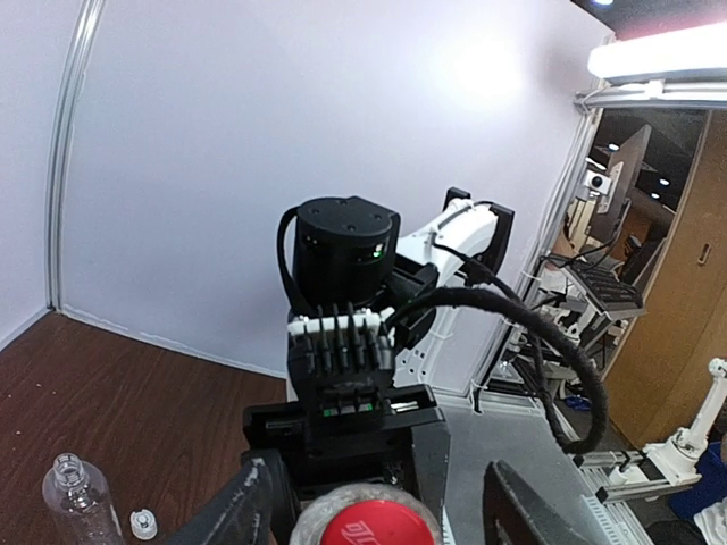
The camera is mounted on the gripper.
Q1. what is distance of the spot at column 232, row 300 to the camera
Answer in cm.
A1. 74.1 cm

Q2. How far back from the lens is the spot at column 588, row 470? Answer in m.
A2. 0.702 m

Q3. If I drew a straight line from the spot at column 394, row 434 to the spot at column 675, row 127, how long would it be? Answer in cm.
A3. 481.2 cm

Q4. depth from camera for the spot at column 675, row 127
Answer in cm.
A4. 311.2 cm

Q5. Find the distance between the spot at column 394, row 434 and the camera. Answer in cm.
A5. 17.3 cm

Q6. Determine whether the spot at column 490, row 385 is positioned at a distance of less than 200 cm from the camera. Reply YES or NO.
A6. YES

